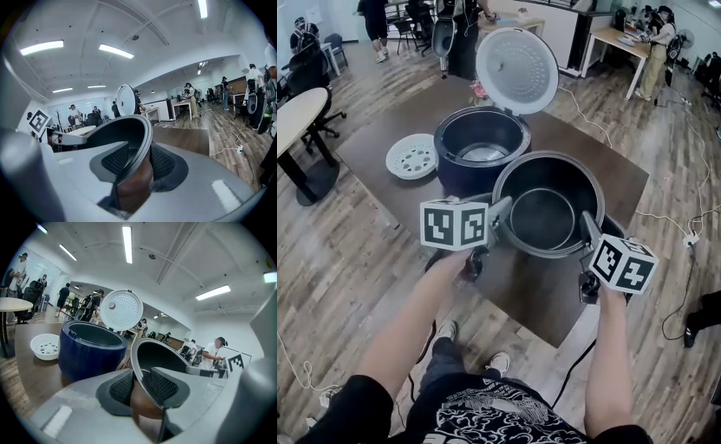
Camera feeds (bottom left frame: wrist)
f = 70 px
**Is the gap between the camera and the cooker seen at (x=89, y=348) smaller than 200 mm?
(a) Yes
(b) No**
a

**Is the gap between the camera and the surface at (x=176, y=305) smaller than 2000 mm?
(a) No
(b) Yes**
a

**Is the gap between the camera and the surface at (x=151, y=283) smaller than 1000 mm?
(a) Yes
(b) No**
b

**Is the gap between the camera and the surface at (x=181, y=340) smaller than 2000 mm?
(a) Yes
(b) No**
b

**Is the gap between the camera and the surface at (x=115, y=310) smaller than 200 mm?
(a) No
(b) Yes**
a

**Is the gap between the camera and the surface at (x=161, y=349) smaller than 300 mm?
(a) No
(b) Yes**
b

